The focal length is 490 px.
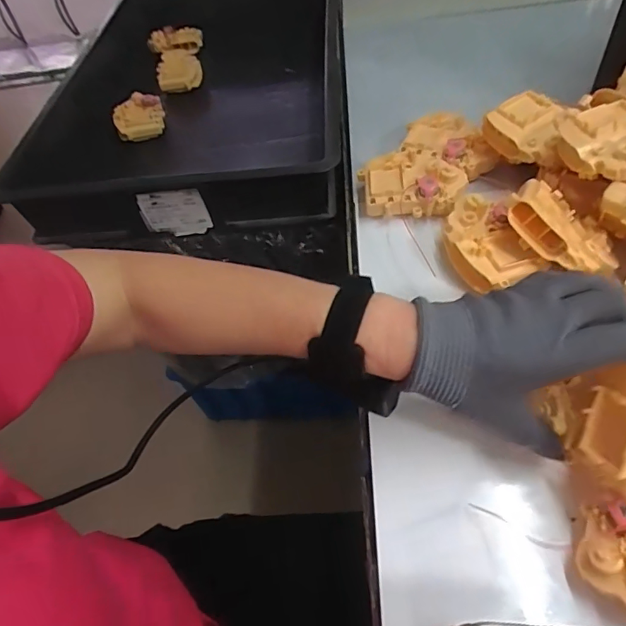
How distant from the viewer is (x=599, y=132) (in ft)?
1.254

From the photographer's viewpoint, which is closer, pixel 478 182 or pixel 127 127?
pixel 478 182

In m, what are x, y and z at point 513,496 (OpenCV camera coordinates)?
(0.133, 0.121, 0.321)

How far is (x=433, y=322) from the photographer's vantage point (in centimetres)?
29.8

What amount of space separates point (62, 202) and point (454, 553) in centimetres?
52.6

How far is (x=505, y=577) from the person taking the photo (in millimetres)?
291

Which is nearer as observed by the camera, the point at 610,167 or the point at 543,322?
the point at 543,322

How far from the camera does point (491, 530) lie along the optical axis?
308 millimetres

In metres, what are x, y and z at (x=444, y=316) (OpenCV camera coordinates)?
(0.081, 0.002, 0.300)

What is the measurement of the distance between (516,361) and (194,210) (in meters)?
0.417

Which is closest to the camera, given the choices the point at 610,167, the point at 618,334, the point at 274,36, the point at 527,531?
the point at 618,334

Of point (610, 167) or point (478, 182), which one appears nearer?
point (610, 167)

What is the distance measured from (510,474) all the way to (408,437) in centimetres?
7.1

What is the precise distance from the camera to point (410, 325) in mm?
303

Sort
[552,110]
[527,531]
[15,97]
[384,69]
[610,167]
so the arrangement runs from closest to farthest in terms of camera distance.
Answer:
[527,531]
[610,167]
[552,110]
[384,69]
[15,97]

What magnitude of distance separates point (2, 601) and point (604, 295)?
1.047ft

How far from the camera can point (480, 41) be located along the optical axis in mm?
691

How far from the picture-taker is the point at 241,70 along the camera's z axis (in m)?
0.946

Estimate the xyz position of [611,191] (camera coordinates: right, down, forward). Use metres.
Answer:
(0.227, -0.092, 0.369)

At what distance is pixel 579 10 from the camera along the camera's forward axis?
68.1 centimetres

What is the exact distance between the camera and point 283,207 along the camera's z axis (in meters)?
0.561

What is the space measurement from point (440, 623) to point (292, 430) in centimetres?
80.4

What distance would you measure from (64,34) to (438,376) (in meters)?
2.827
